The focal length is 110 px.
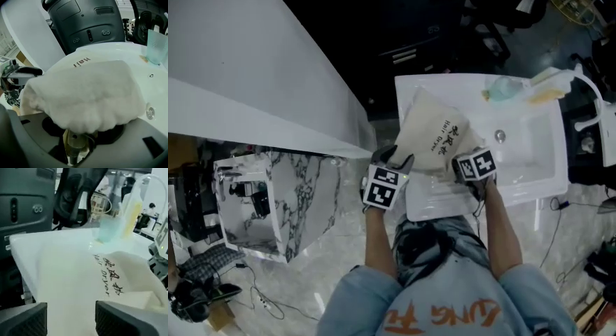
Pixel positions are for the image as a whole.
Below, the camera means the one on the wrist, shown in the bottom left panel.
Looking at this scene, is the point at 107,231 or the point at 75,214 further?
the point at 75,214

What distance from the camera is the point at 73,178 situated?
2.517ft

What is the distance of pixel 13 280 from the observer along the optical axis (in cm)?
44.2

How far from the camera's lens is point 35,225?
1.466 feet

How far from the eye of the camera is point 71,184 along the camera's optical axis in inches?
31.68

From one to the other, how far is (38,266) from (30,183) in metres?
0.341

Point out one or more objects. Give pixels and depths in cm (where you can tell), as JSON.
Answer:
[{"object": "bag", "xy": [80, 293]}, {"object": "black machine", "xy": [3, 185], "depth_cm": 25.0}]

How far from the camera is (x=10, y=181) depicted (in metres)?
0.264

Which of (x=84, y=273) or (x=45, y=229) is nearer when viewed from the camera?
(x=84, y=273)

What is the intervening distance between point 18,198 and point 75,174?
63.7 centimetres

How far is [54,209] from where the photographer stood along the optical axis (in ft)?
2.735

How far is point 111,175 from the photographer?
485.3cm

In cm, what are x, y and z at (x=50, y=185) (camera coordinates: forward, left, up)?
(42.7, 15.1, 30.6)

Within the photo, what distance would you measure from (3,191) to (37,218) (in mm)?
190

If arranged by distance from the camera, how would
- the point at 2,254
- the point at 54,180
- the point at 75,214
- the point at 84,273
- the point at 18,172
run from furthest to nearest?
the point at 75,214
the point at 54,180
the point at 2,254
the point at 18,172
the point at 84,273

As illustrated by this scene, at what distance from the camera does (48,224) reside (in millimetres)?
526

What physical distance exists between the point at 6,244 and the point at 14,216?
4.38 inches

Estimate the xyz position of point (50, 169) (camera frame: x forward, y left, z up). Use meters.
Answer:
(0.383, 0.141, 0.364)
